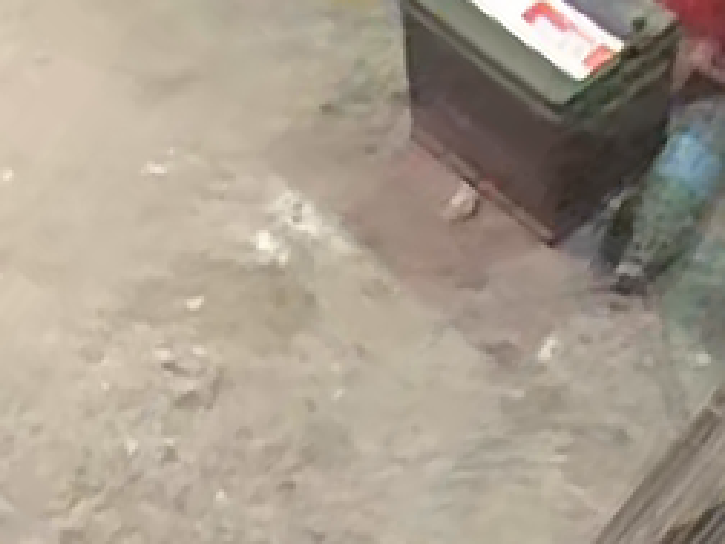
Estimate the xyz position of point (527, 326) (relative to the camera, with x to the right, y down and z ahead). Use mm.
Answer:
(151, 50, 1516)

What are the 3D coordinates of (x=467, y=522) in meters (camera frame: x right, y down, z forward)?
(0.090, 0.217, 1.431)

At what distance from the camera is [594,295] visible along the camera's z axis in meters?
1.530

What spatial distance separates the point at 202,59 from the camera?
5.679 feet

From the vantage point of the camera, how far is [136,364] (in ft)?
5.003

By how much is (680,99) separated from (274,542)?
0.554m

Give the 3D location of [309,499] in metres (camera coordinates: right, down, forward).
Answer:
(-0.045, 0.195, 1.437)

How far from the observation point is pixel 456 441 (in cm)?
147.7

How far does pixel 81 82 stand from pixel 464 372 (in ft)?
1.668

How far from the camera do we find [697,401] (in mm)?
1499

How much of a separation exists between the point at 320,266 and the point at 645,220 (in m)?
0.305

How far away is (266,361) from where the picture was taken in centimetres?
151.8

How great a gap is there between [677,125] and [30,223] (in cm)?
60.6

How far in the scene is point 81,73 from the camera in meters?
1.725

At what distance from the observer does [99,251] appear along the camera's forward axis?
1.579 m

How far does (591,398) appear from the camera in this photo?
149.2 cm

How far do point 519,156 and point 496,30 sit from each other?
0.404 ft

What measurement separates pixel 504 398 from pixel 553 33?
1.073ft
